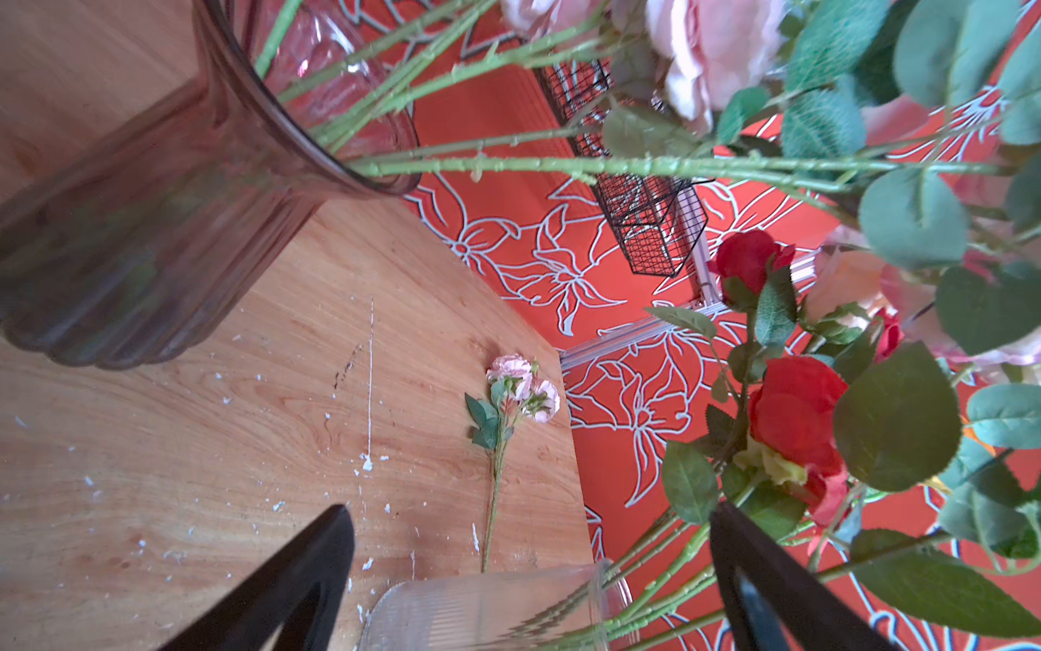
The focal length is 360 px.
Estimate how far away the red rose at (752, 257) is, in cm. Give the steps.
Physical size ≈ 3.8 cm
Edges: (741, 279), (766, 232)
Size in the image = √((766 − 741)² + (279 − 232)²) = 53 px
Depth = focal length × physical size / size in the image = 360 × 3.8 / 53 = 25.8 cm
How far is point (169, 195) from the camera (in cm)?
15.4
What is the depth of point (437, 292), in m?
0.552
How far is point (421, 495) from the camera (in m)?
0.388
